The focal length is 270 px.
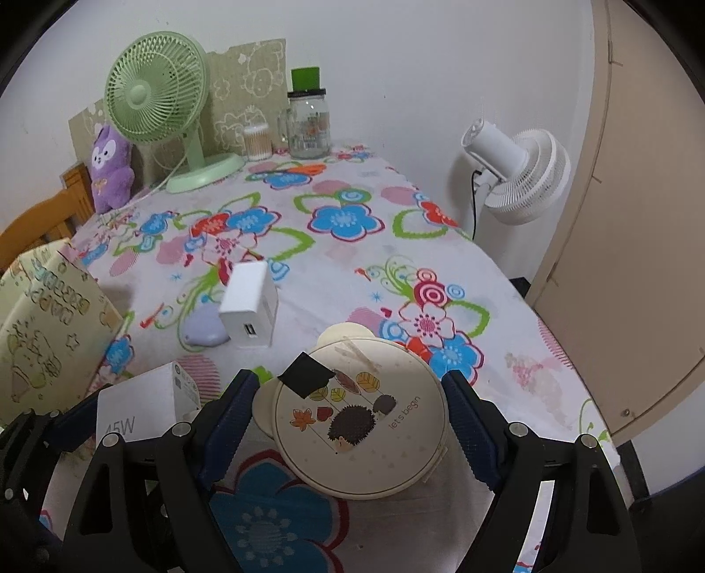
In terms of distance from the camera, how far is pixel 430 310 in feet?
0.635

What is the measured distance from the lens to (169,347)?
0.561ft

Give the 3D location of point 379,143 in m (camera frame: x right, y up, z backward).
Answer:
(0.073, 0.397, -0.598)

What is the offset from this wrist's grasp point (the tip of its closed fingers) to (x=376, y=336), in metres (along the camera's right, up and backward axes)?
(0.016, 0.014, -0.048)

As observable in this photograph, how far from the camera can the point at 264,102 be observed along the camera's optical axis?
46.2cm

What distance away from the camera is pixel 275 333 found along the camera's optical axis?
0.594 feet

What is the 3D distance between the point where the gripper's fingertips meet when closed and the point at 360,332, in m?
0.022

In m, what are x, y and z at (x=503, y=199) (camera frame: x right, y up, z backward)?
(0.368, 0.246, -0.543)

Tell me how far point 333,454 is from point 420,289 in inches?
5.88

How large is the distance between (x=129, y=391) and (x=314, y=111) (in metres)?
0.493

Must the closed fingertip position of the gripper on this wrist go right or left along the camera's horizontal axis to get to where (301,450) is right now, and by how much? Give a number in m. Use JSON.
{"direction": "left", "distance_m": 0.020}

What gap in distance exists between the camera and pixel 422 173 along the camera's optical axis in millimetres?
682

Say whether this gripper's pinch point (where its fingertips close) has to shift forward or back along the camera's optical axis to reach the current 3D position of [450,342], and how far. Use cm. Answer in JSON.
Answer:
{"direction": "forward", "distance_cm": 4.4}

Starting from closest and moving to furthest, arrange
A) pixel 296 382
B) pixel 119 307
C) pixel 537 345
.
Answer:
pixel 296 382 < pixel 537 345 < pixel 119 307

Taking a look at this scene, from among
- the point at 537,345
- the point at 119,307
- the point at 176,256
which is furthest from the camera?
the point at 176,256

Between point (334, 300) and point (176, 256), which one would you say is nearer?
point (334, 300)

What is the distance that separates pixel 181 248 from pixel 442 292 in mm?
276

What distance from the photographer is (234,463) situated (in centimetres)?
11.8

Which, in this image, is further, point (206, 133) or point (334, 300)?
point (206, 133)

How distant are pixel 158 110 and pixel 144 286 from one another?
296 mm

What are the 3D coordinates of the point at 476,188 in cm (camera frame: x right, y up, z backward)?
(31.2, 28.0, -57.6)

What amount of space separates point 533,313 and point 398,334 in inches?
4.79

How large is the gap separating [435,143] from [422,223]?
0.507 metres

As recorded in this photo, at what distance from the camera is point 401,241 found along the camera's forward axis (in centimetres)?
25.6

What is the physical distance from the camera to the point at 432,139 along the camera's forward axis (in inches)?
24.07

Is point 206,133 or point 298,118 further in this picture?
point 206,133

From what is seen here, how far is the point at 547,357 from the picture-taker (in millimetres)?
158
